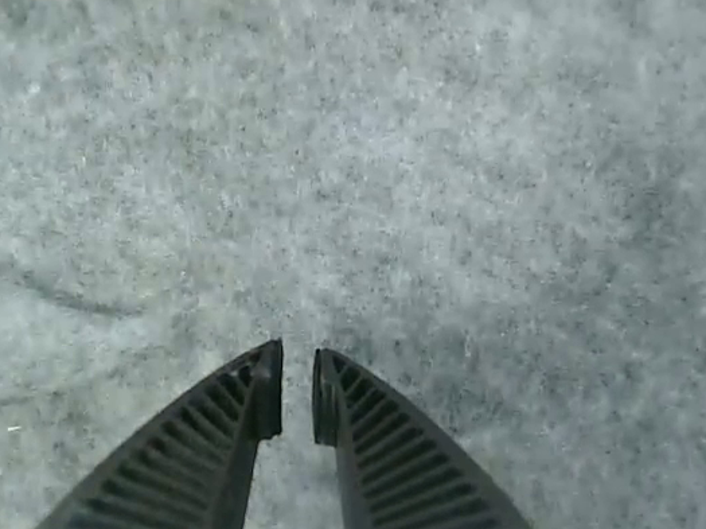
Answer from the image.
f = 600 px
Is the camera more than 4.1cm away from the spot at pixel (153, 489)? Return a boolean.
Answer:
true
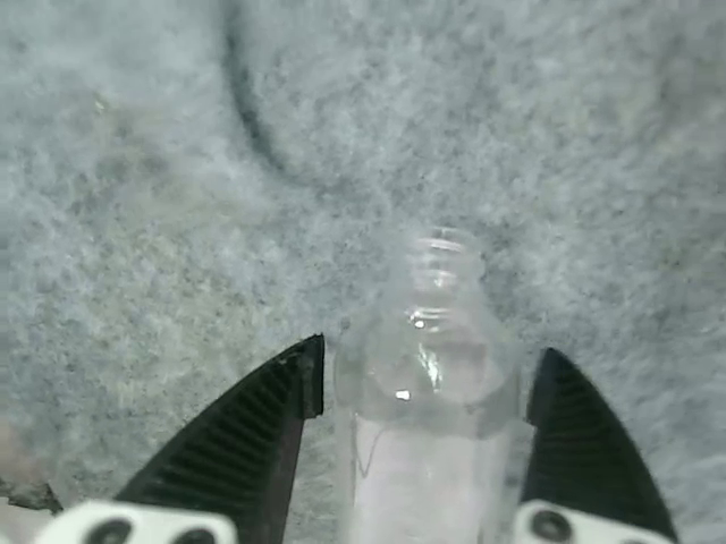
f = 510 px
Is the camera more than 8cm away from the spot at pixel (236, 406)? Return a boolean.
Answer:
true
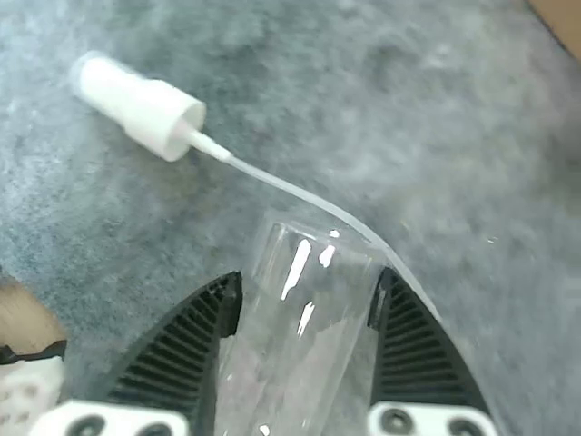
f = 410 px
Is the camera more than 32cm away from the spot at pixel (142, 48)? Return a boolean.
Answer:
false
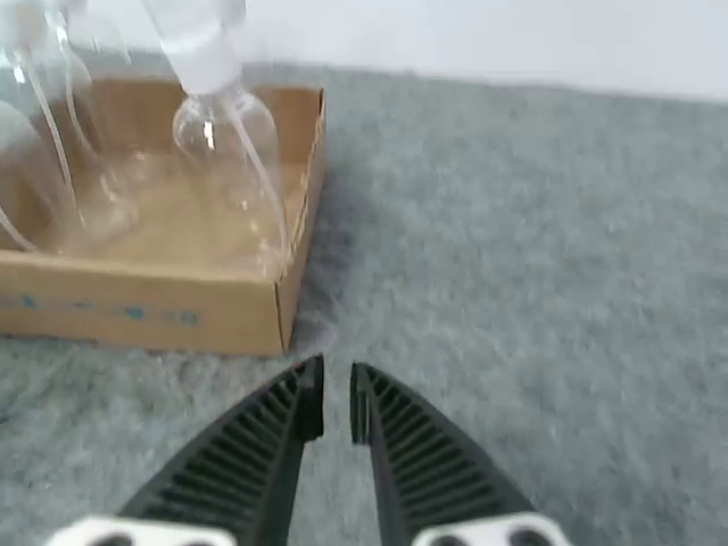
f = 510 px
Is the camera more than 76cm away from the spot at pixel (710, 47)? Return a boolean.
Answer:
false
